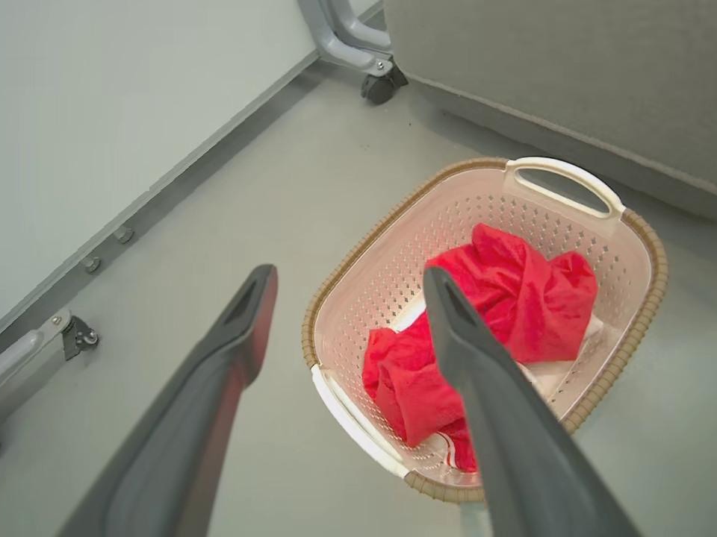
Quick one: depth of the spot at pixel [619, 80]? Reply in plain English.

The spot at pixel [619, 80] sits 337 mm from the camera.

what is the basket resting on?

the basket is resting on the grey floor.

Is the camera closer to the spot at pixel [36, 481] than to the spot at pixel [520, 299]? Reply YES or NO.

NO.

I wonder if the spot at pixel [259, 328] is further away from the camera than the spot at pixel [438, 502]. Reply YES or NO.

NO.

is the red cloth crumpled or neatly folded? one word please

crumpled

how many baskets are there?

just one

